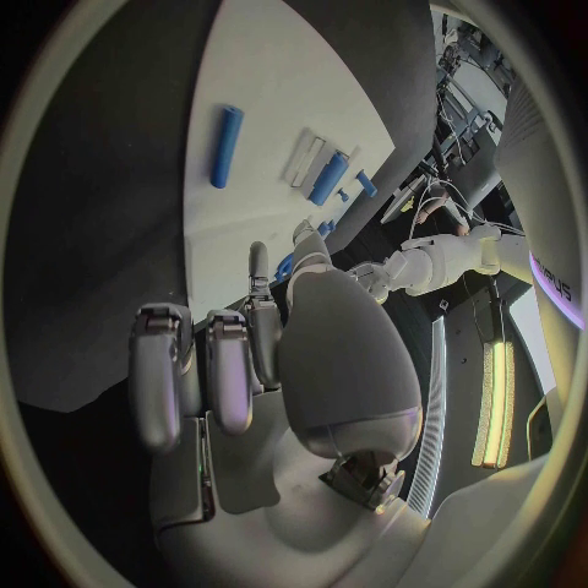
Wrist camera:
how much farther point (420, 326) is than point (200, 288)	181.2 centimeters
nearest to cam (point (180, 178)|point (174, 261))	point (180, 178)
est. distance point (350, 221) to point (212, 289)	46.9 centimeters
